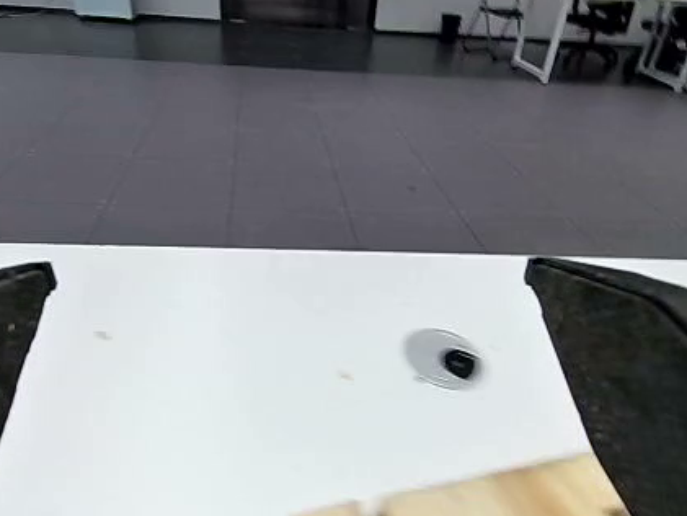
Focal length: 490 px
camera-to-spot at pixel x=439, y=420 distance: 31.8 cm
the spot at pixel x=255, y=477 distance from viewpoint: 27.0 cm
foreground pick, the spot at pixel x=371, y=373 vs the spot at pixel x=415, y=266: the spot at pixel x=371, y=373
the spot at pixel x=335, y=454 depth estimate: 29.0 cm
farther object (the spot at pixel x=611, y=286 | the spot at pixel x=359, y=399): the spot at pixel x=359, y=399
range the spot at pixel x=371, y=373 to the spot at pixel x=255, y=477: 11.0 cm
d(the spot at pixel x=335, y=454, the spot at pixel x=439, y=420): 7.3 cm
